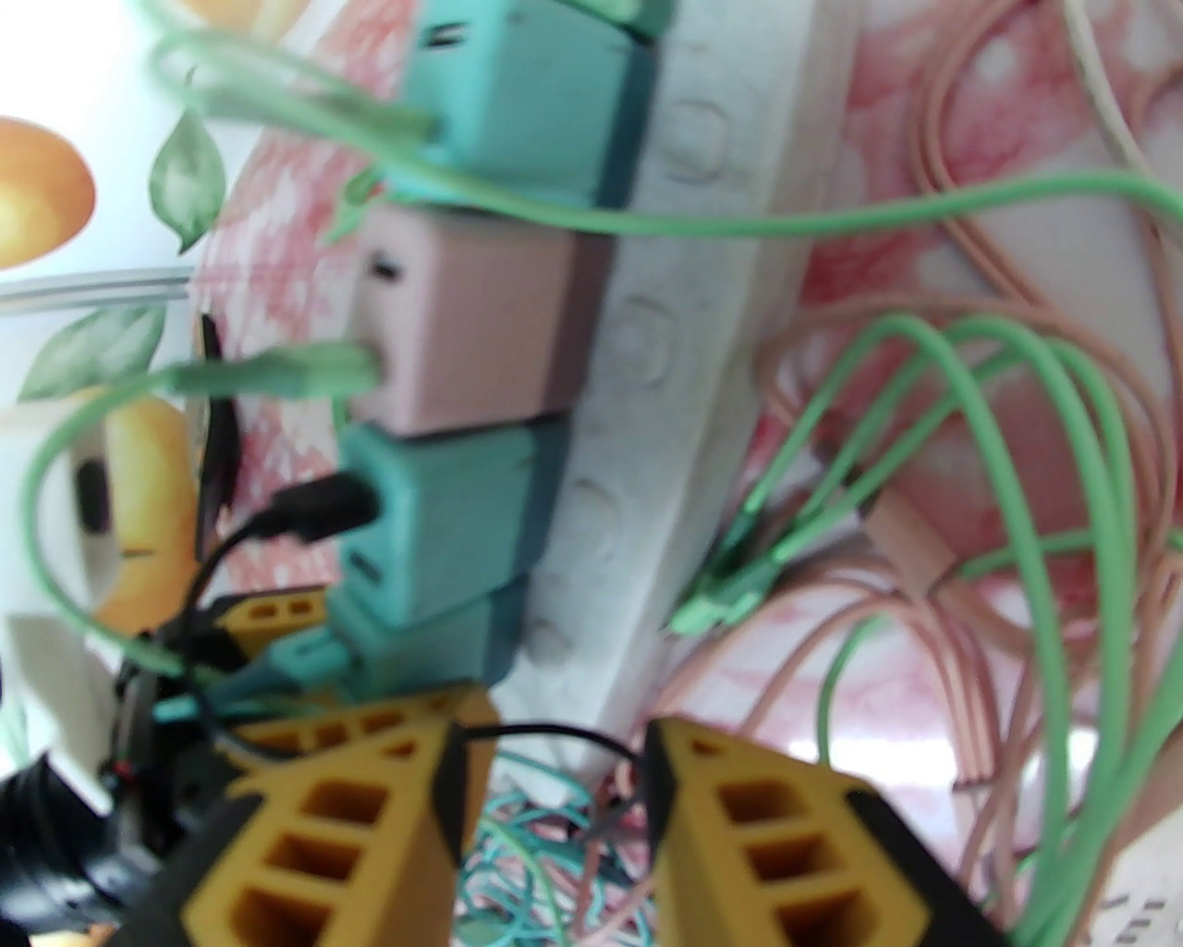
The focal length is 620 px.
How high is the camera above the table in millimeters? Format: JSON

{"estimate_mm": 129}

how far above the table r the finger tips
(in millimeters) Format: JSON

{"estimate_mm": 72}

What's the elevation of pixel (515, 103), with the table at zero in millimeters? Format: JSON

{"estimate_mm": 65}

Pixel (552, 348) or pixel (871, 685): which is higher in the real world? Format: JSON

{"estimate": "pixel (552, 348)"}

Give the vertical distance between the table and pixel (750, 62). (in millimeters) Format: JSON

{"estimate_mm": 32}

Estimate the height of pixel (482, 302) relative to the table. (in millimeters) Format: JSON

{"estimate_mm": 63}

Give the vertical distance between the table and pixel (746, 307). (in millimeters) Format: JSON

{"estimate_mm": 29}

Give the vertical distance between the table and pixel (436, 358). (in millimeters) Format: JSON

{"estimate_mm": 70}

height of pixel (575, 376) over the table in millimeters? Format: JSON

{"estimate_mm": 36}

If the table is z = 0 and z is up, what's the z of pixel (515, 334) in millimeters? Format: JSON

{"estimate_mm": 54}

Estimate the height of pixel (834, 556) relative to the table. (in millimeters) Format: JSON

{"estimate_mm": 0}

